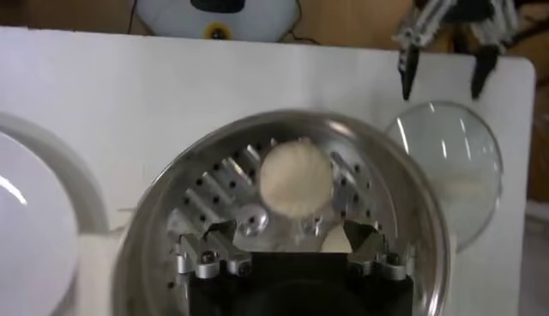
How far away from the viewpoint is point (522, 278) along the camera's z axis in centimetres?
85.2

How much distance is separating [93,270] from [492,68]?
450mm

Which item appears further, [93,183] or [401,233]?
[93,183]

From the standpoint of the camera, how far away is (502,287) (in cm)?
56.5

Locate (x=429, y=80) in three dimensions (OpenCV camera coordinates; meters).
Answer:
(0.269, -0.140, 0.494)

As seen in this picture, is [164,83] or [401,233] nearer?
[401,233]

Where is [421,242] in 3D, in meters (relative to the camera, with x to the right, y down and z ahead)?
(0.150, 0.087, 0.291)

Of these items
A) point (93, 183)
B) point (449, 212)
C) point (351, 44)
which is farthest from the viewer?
point (351, 44)

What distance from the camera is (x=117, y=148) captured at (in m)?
0.391

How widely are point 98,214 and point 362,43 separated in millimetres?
1170

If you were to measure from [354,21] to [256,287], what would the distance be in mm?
1282

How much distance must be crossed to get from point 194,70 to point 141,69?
0.071 metres

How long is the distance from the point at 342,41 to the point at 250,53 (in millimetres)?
891

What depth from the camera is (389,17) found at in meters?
1.212

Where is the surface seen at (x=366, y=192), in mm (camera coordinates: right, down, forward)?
(101, 38, 318)

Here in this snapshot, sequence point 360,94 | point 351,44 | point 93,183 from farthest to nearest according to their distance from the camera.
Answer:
point 351,44 > point 360,94 > point 93,183

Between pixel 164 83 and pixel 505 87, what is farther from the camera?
pixel 505 87

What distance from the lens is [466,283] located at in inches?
21.42

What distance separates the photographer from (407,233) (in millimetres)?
307

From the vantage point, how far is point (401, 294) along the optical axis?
134 mm

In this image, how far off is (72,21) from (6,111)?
2.694ft

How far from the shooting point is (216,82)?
417 mm

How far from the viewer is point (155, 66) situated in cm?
39.6
